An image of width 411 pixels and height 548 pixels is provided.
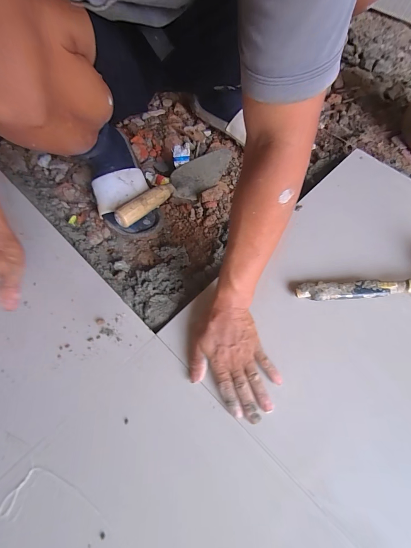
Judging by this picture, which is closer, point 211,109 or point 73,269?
point 73,269

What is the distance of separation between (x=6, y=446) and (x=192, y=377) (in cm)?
24.4

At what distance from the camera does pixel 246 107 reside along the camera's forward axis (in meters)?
0.272

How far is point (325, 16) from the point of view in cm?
19.6

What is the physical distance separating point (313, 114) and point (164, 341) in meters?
0.335

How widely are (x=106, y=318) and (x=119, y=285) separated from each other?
6.7cm

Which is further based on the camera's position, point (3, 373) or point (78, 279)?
point (78, 279)

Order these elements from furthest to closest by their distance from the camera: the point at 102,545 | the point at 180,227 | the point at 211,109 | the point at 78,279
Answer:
the point at 211,109 > the point at 180,227 > the point at 78,279 > the point at 102,545

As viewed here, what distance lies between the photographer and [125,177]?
1.627 ft

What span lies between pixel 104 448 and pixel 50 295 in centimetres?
23.6

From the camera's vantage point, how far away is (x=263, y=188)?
0.931ft

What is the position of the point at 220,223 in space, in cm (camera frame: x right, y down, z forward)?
(2.9, -10.0, 53.3)

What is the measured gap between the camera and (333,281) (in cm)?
44.2

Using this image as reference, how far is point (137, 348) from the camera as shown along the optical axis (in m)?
0.398

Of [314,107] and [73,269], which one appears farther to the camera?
[73,269]

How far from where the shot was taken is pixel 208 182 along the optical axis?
57.6cm

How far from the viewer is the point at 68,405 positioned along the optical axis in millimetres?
359

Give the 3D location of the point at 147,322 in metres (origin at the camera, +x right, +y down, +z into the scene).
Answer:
(-0.091, 0.076, 0.424)

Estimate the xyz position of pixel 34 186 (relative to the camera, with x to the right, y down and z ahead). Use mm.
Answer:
(-344, -176, 543)

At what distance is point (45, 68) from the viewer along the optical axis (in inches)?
8.60

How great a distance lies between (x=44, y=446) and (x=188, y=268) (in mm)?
322

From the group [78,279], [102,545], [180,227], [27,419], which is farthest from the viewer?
[180,227]

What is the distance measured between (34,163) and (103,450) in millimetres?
582
